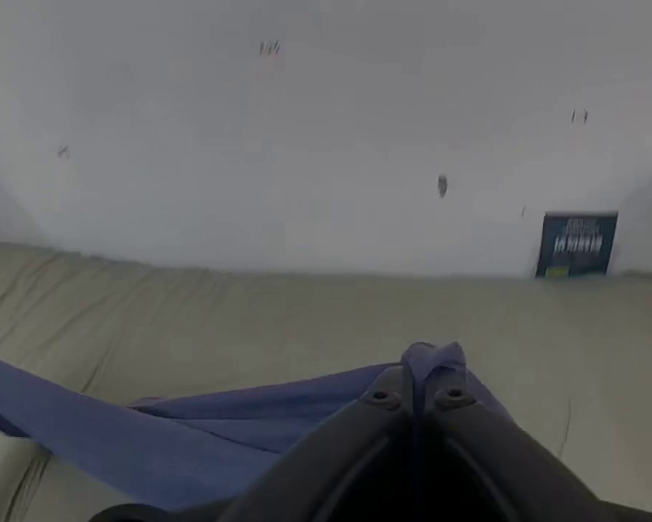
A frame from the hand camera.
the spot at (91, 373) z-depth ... 0.645 meters
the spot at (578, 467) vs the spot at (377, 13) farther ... the spot at (377, 13)
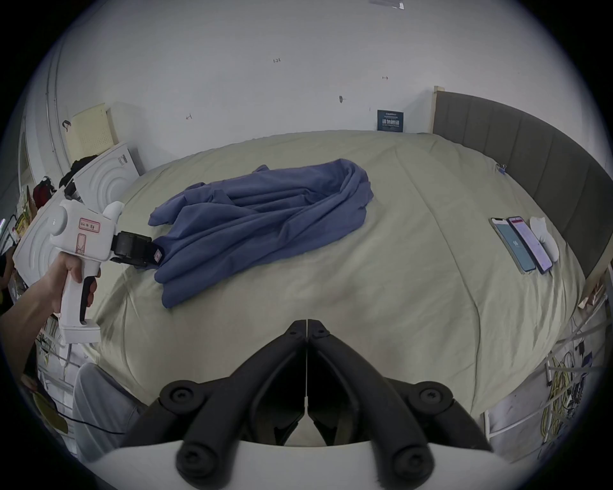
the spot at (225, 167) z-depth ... 0.549 meters
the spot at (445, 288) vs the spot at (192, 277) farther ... the spot at (192, 277)
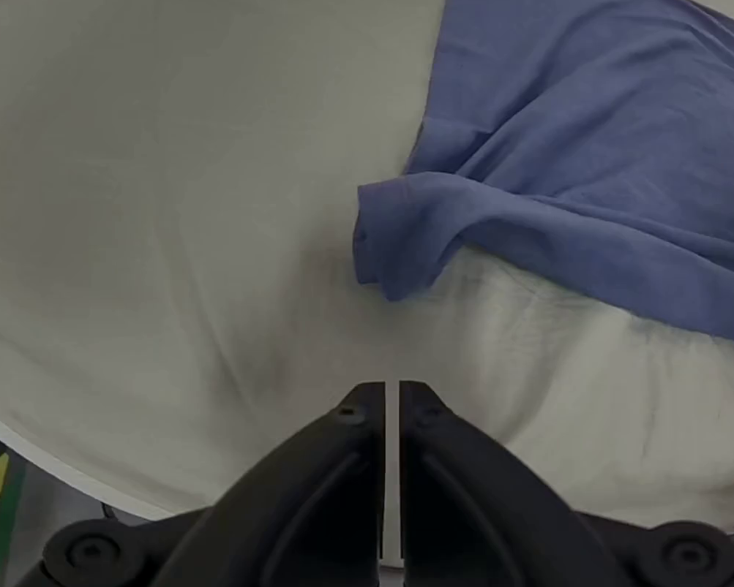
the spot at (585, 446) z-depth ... 0.169 meters
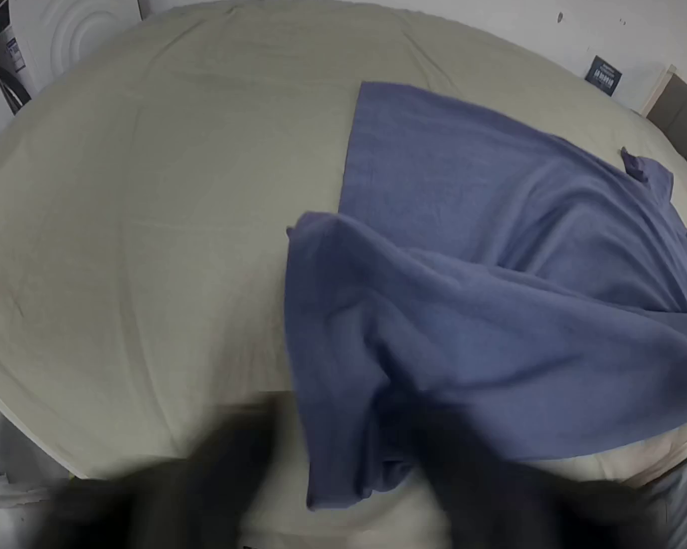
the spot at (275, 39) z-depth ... 0.345 meters
